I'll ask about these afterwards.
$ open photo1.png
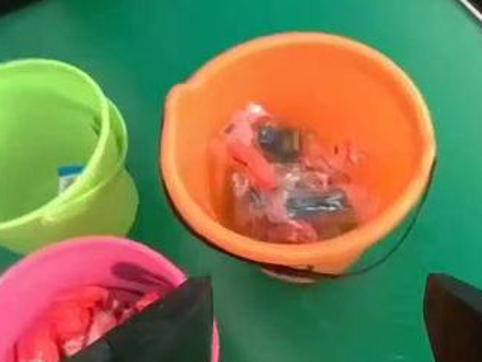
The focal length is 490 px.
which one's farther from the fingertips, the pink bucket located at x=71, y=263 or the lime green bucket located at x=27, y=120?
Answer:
lime green bucket
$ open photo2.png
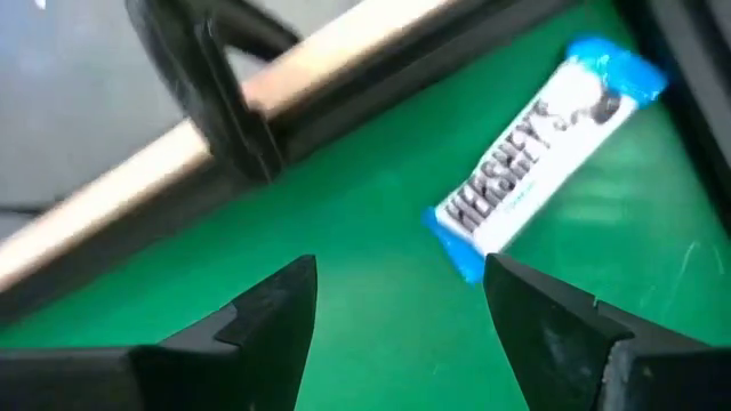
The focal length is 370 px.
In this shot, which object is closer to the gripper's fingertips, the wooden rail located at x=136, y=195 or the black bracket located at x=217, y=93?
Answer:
black bracket
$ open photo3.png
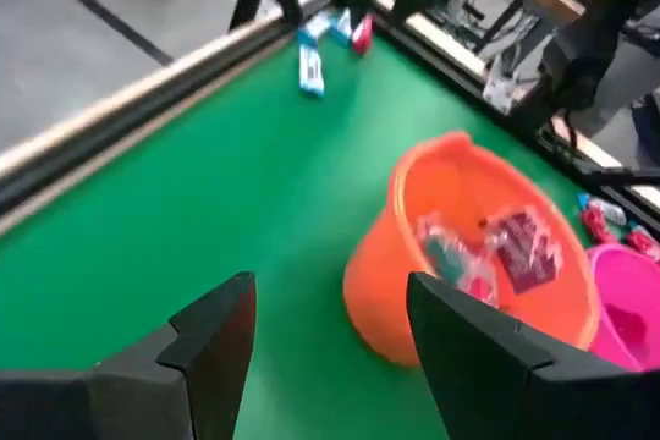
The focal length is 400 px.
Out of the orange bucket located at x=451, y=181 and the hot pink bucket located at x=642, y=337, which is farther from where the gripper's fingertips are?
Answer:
hot pink bucket
